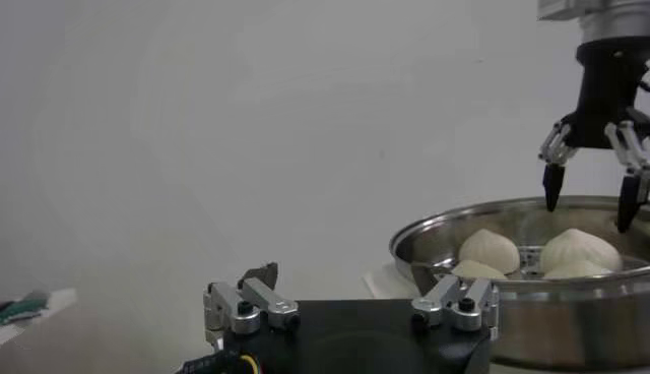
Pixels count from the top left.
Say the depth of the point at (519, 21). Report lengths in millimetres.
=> ~648 mm.
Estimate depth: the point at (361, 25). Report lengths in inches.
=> ~24.9 in.
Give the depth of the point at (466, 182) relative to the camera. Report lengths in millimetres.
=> ~675 mm.
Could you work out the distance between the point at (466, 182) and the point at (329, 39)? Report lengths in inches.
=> ~15.4 in.
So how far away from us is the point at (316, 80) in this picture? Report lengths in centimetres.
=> ~63.9 cm.
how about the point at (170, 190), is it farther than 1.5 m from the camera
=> No.
